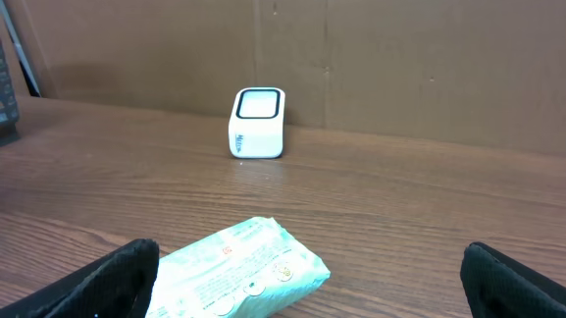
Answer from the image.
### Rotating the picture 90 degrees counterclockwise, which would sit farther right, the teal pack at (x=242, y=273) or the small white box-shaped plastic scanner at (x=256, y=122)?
The teal pack

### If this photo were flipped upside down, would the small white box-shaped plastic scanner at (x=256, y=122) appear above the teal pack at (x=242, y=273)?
No

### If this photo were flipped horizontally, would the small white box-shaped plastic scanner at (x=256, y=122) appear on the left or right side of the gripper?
Right

